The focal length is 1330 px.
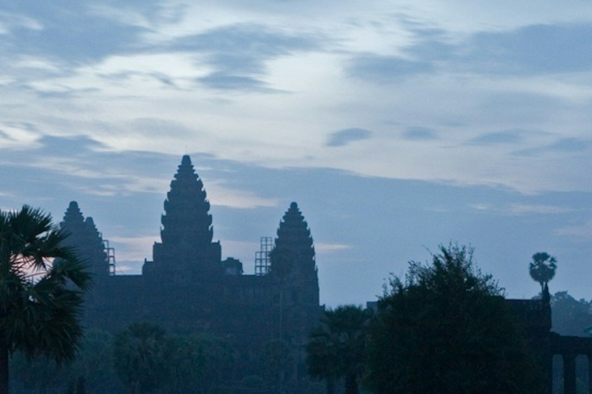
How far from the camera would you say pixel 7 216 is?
43.4m

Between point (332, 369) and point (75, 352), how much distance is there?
121 feet

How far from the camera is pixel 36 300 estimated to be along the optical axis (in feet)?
139

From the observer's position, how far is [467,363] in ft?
148

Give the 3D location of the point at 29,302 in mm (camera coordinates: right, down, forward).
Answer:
(-8548, 3399, 42134)

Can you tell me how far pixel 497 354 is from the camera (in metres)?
45.5

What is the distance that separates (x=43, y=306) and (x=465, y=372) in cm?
1424

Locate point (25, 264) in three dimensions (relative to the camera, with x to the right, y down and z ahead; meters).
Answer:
(-8.92, 2.24, 43.31)

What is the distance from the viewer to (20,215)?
43.3 m

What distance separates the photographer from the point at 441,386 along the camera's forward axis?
45.3 metres

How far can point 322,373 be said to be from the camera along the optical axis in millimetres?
79808

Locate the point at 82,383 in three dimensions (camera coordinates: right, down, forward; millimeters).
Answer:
(-11324, 9906, 69920)

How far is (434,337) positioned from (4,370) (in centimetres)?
1453

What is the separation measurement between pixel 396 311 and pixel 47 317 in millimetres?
12575

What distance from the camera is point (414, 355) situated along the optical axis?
45.8 metres

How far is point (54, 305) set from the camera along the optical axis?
42.7 meters

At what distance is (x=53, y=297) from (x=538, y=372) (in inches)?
693
